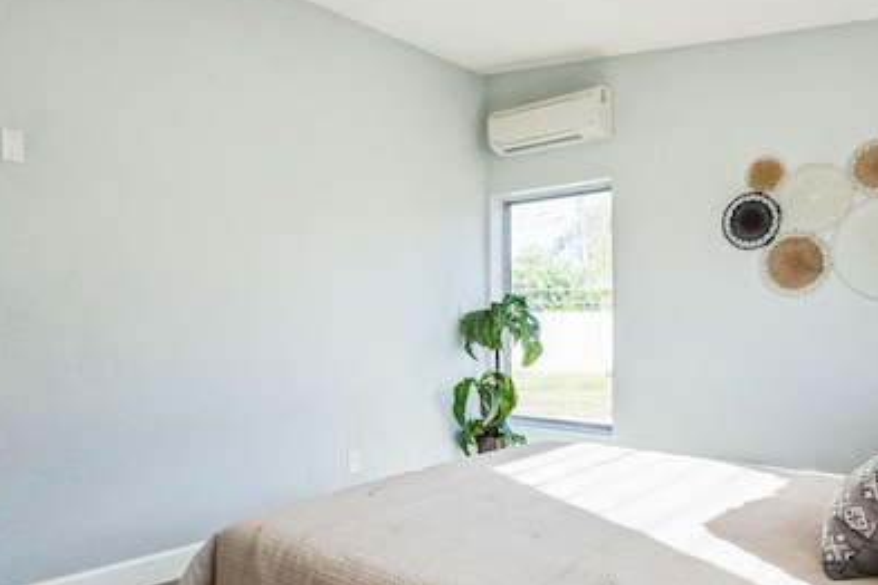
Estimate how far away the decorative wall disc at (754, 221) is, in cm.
364.6
